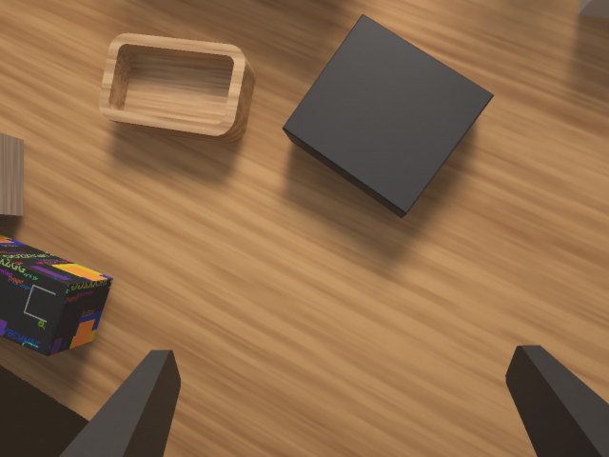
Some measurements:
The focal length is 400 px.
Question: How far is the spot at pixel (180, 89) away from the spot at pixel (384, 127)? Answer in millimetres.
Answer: 119 millimetres.

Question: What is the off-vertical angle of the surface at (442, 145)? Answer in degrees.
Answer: 90 degrees.

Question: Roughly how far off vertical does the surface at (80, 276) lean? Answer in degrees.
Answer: 0 degrees.

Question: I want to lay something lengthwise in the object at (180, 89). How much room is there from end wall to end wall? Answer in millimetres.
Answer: 67 millimetres.

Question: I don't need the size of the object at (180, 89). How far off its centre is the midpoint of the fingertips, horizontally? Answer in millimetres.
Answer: 154 millimetres.

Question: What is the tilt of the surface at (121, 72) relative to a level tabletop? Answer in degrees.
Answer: 90 degrees.

